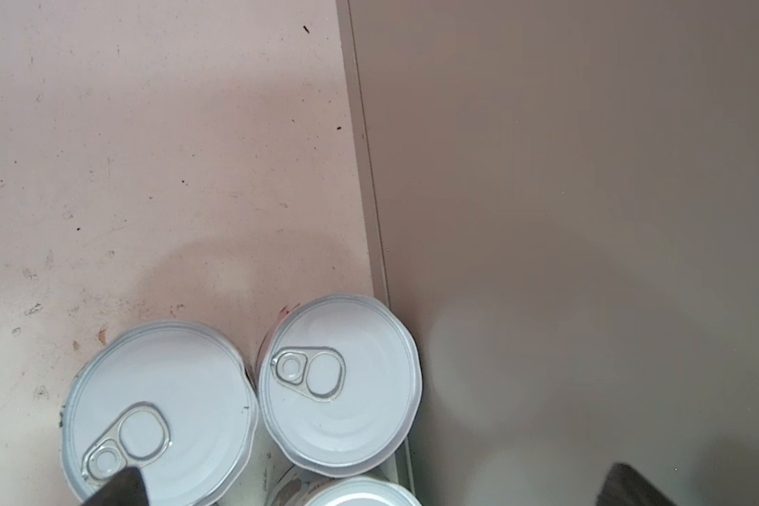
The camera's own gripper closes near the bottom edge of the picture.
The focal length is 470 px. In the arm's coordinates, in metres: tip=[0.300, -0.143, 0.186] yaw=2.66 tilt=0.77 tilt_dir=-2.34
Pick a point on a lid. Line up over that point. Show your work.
Lid: pixel (160, 404)
Going straight down, the gripper lands at: (293, 430)
Error right in the image: about -0.054 m
Error up in the image: about 0.011 m
Image right, in the arm's axes = (cos(yaw), sin(yaw)) = (cos(2.66), sin(2.66)) = (-0.886, 0.463)
Image up, in the arm's axes = (-sin(yaw), cos(yaw)) = (-0.463, -0.886)
Move = error right * image right + error up * image up = -0.054 * (-0.886, 0.463) + 0.011 * (-0.463, -0.886) = (0.043, -0.035) m
New position = tip + move = (0.300, -0.143) + (0.043, -0.035) = (0.343, -0.178) m
Distance to move = sqrt(0.043^2 + (-0.035)^2) = 0.055 m
Lined up already (within 0.02 m)? 0.055 >= 0.02, so no
